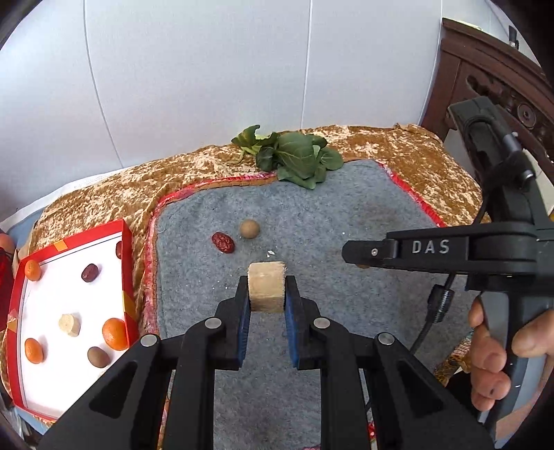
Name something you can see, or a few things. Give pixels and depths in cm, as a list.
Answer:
- red date (223,242): 24.2 cm
- tan round fruit (249,228): 25.5 cm
- red-rimmed white tray (126,263): 21.5 cm
- grey mat (346,312): 18.9 cm
- pale tan cut chunk (267,289): 10.0 cm

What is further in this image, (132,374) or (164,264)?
(164,264)

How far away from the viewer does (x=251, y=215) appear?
28.0 cm

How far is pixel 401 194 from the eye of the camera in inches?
11.94

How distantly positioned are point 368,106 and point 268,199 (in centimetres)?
35.4

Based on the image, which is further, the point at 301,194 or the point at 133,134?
the point at 133,134

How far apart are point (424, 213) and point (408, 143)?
0.755 ft

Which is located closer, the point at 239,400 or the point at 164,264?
the point at 239,400

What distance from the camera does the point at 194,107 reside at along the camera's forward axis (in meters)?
0.328

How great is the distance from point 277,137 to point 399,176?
23.2 cm

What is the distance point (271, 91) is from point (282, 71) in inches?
1.81

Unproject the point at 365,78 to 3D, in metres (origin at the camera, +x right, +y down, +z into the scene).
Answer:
(0.214, -0.322, 0.341)

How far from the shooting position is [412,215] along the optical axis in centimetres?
28.0

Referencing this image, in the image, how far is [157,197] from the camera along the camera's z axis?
11.37 inches

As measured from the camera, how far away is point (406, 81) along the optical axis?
0.347 m

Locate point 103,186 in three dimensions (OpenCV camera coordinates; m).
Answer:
(-0.309, -0.077, 0.312)

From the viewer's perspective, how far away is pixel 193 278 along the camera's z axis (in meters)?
0.229

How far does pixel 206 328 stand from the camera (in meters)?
0.072
